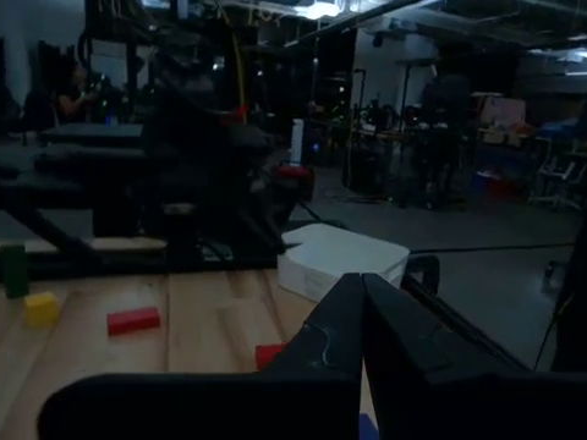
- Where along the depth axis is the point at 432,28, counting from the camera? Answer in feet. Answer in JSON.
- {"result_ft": 16.8}
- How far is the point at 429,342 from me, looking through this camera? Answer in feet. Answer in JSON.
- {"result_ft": 0.2}
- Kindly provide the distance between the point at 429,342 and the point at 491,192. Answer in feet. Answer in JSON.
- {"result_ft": 18.6}
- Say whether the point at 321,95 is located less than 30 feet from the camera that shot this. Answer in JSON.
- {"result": true}
